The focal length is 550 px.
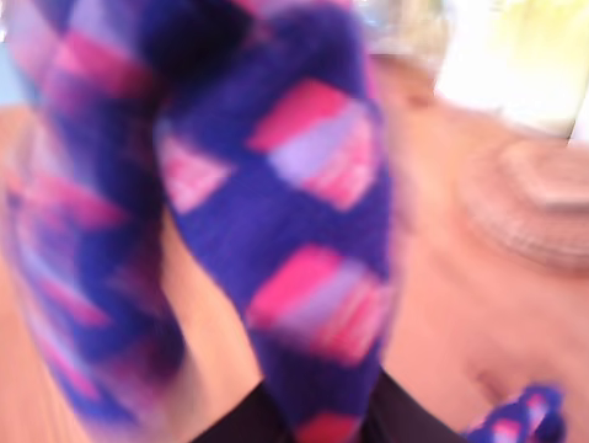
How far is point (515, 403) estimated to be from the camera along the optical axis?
33.5 centimetres

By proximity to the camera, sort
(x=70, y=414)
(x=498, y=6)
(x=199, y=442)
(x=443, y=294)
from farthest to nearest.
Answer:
(x=498, y=6), (x=443, y=294), (x=70, y=414), (x=199, y=442)

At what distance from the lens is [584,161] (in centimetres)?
54.6

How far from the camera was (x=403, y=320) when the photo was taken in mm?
440

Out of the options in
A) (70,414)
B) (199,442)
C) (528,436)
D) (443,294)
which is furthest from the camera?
(443,294)

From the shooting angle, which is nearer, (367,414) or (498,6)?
(367,414)

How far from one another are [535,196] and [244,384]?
31.4 cm

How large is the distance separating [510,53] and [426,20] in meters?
0.141

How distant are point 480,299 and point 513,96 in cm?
35.3

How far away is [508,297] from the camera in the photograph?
0.463 metres

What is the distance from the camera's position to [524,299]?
462mm

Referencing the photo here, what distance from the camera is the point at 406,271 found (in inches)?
19.13

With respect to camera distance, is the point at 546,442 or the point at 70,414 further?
the point at 70,414

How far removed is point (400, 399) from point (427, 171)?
21.37 inches

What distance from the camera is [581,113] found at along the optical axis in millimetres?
644

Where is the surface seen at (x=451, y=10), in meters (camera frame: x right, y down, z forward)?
(0.197, -0.264, 0.700)

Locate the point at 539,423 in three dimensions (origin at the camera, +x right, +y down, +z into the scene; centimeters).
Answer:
(14.3, 11.8, 31.8)

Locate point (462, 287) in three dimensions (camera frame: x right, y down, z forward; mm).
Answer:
(145, 57, 472)

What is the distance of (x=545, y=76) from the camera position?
0.656m

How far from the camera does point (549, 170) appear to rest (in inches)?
20.99

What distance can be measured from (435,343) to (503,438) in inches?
4.44

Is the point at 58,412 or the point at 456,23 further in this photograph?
the point at 456,23
